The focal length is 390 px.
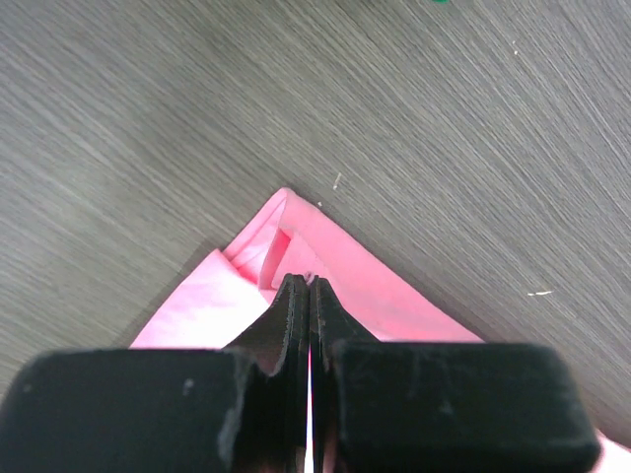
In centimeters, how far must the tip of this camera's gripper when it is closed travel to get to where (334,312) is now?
4.7

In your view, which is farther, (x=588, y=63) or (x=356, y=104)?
(x=588, y=63)

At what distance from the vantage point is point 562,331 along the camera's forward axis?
311 mm

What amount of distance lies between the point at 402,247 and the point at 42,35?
234mm

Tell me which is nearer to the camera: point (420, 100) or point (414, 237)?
point (420, 100)

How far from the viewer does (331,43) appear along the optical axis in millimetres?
223

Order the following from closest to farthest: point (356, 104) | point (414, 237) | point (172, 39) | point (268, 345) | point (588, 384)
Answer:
point (268, 345)
point (172, 39)
point (356, 104)
point (414, 237)
point (588, 384)

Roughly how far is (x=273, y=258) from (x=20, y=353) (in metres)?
0.156

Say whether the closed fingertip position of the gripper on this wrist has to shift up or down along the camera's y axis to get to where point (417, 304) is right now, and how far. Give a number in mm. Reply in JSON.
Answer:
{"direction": "down", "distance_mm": 28}

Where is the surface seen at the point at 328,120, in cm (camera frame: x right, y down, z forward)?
(0.7, -7.1, 23.2)

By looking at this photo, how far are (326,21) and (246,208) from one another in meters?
0.117

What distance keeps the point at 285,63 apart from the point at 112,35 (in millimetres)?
90

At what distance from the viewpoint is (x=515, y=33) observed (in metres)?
0.246

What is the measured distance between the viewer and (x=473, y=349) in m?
0.034

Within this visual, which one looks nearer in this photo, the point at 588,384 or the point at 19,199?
the point at 19,199

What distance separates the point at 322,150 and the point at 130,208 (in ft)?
0.382

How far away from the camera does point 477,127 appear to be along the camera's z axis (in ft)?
0.837

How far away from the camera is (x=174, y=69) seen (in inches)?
8.17

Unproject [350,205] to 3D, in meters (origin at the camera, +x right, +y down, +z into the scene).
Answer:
(0.022, -0.021, 0.247)

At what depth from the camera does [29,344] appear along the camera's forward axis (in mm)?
221

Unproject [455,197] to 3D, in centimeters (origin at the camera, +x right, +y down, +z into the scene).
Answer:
(9.5, -2.8, 26.3)

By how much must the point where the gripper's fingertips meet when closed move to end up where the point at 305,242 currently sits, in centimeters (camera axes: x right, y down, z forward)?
(-0.4, -1.6, 9.3)

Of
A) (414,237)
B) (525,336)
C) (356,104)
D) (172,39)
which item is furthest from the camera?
(525,336)

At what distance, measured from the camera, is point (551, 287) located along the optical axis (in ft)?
0.979

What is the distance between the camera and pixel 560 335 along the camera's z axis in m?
0.311

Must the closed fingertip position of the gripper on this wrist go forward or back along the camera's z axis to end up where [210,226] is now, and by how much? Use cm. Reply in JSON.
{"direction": "forward", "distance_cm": 8.1}

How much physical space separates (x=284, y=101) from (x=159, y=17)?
0.077 metres
